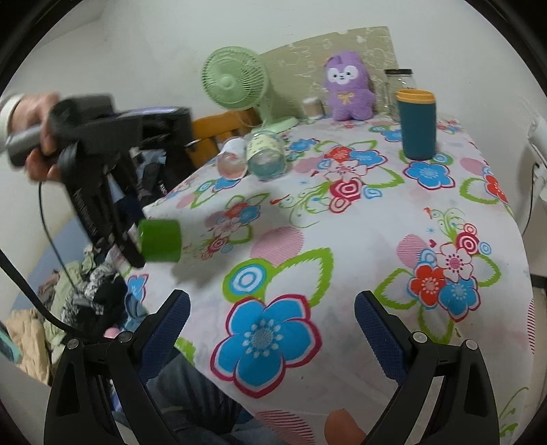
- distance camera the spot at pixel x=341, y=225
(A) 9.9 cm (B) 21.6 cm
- (B) 21.6 cm
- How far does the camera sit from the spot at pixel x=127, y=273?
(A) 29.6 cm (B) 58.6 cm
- (A) 29.6 cm
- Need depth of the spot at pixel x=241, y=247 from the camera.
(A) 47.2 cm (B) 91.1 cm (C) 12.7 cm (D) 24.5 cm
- (D) 24.5 cm
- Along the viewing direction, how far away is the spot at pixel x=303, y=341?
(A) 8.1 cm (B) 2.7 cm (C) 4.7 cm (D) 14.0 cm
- (D) 14.0 cm
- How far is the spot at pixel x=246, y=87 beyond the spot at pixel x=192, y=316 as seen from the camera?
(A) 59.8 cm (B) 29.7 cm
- (B) 29.7 cm
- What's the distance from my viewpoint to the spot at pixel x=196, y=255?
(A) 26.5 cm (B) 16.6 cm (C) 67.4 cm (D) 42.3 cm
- (A) 26.5 cm
